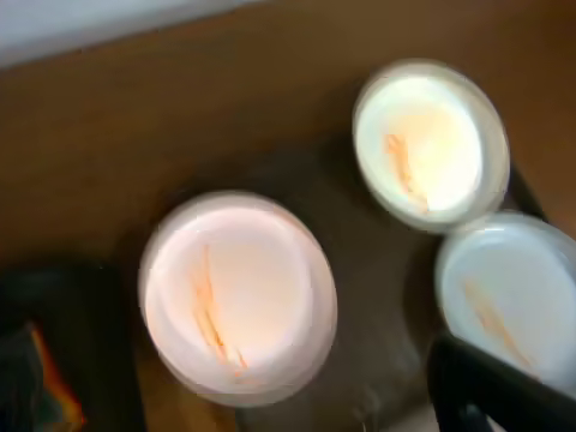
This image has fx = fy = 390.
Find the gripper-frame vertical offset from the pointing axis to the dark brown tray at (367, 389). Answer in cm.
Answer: 25.2 down
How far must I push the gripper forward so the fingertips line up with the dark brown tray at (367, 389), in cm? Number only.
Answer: 20.0
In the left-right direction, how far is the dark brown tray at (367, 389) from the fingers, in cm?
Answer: 13.0 right
